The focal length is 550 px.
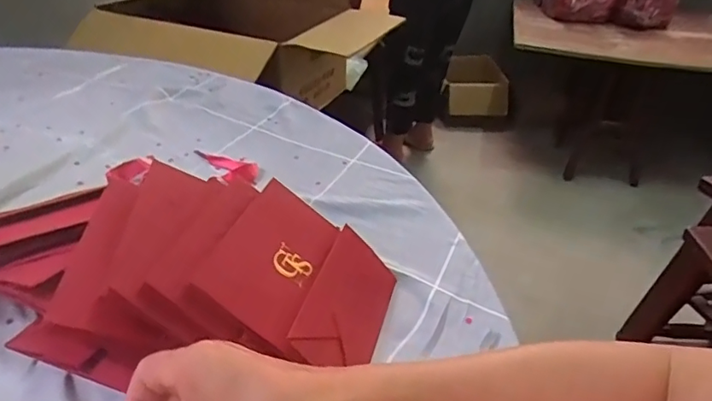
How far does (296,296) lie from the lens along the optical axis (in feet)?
1.29

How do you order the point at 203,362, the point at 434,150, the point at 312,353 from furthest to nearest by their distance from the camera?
the point at 434,150 > the point at 312,353 > the point at 203,362

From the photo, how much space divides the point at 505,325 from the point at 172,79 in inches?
26.47

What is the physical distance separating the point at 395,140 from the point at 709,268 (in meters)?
1.59

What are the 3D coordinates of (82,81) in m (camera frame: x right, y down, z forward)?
(-0.433, -0.188, 0.881)

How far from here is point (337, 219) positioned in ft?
1.88

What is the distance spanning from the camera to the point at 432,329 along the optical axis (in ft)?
1.45

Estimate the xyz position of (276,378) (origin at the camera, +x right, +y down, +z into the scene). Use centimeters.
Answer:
(-4.2, 9.4, 29.0)

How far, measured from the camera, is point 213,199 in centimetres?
43.9

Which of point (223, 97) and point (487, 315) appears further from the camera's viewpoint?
point (223, 97)

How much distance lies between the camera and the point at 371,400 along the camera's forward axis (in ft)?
0.93

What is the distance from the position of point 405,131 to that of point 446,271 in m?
2.23

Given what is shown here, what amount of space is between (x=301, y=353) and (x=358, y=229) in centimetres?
21.0

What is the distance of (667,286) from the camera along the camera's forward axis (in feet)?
4.63

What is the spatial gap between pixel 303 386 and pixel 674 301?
143.8 cm

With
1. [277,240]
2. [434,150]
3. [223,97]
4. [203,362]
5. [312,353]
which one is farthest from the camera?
[434,150]

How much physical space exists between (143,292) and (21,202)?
1.029 feet

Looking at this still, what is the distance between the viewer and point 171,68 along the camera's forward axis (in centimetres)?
92.1

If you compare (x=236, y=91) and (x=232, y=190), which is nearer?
(x=232, y=190)

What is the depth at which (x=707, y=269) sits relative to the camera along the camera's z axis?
1.36 m

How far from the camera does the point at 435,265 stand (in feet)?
1.66

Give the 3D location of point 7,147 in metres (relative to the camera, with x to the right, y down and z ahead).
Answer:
(-0.426, -0.064, 0.678)

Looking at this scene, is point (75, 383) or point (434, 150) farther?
point (434, 150)
